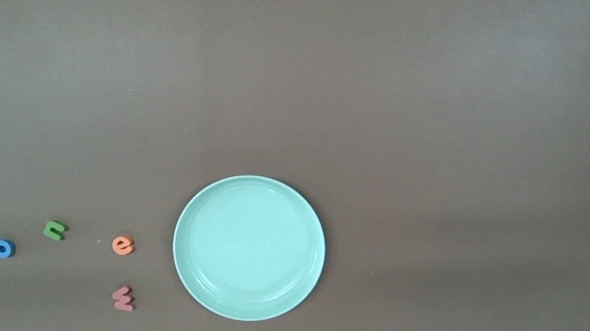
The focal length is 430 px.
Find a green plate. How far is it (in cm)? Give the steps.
Location: (250, 247)
Edge pixels: (173, 247), (324, 247)
Apparent size = 324 − 173 = 151 px
Real size ≈ 19.8 cm
Distance = focal length × real size / apparent size = 430 × 19.8 / 151 = 56.4 cm
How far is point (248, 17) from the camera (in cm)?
52.5
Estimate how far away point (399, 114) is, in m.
0.548
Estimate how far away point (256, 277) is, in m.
0.588
